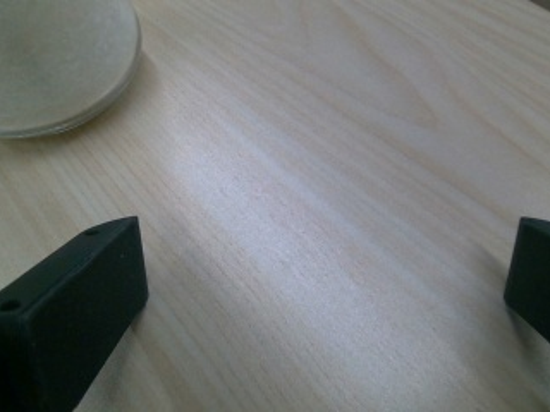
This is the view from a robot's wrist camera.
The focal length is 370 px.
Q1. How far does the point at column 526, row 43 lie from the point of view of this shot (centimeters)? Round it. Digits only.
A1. 19

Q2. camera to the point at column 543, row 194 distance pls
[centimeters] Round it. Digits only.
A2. 15

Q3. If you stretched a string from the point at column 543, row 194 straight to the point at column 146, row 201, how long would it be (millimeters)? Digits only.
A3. 158

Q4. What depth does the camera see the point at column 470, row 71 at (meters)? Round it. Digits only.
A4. 0.18

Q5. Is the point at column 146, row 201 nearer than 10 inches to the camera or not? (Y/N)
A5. Y.

